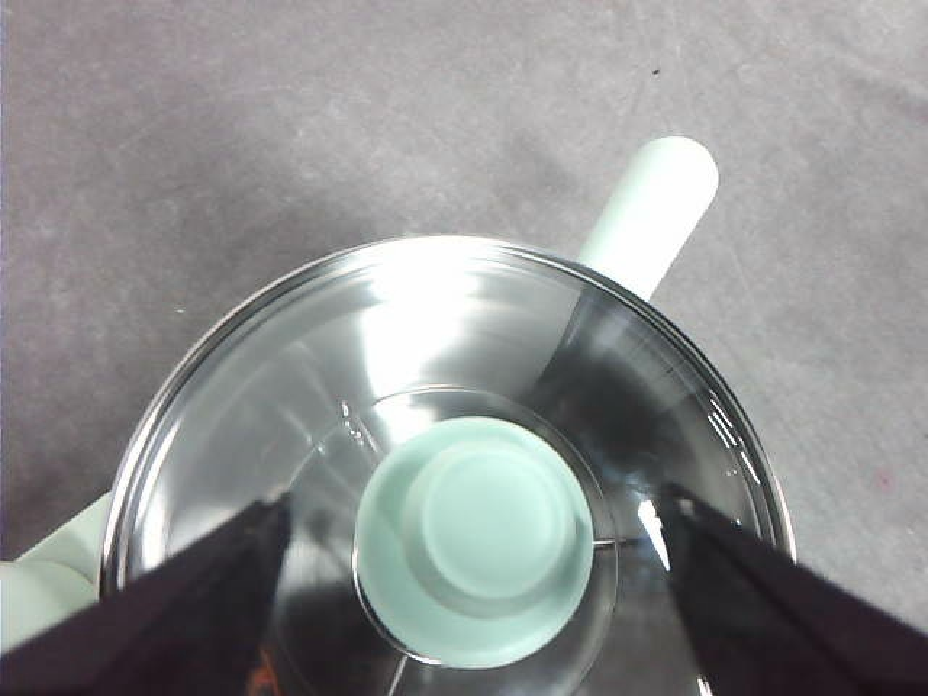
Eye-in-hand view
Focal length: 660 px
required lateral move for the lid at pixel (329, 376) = left
